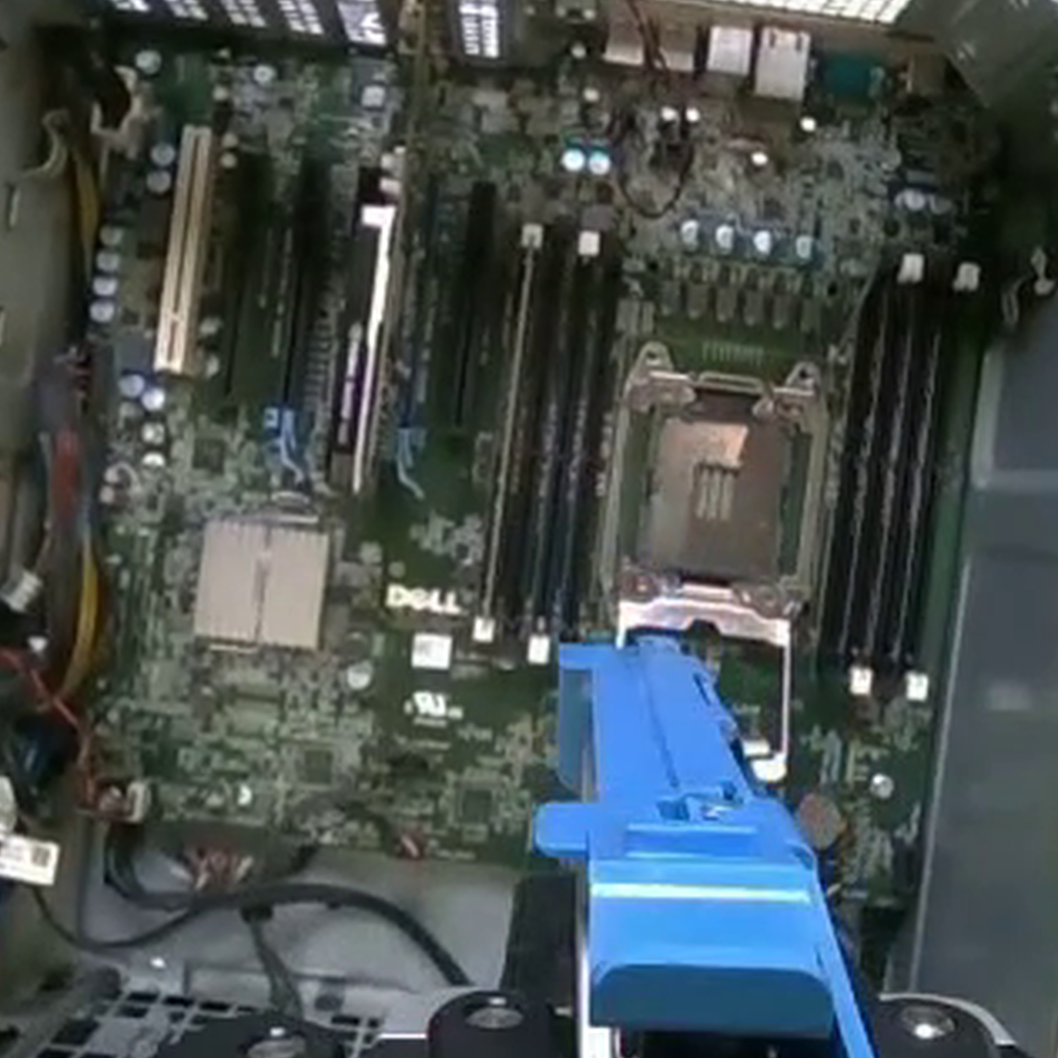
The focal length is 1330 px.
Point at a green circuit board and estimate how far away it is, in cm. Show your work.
Pixel: (333, 677)
Opposite edges: (106, 408), (959, 491)
Apparent span = sqrt((959 - 106)**2 + (491 - 408)**2) = 857 px
Physical span ~ 30.6 cm
Distance from the camera = focal length * physical span / apparent span = 1330 * 30.6 / 857 = 47.5 cm
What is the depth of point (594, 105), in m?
0.47
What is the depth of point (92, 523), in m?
0.41
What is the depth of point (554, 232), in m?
0.47
